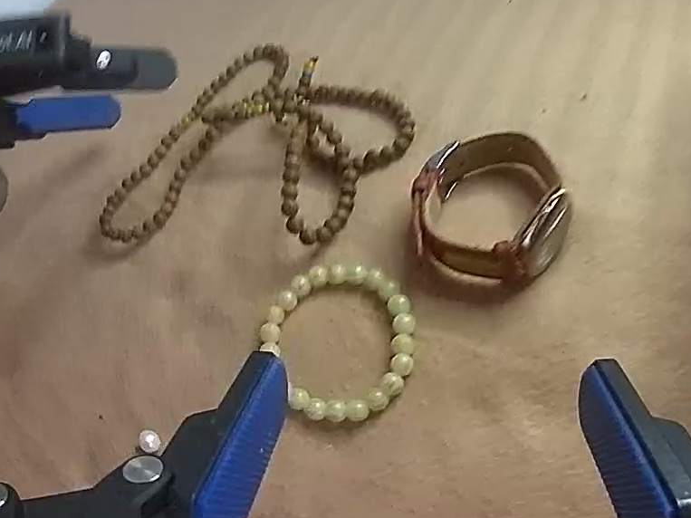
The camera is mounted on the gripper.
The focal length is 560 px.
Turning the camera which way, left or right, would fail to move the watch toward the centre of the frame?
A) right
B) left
B
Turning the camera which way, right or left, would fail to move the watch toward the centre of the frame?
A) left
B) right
A
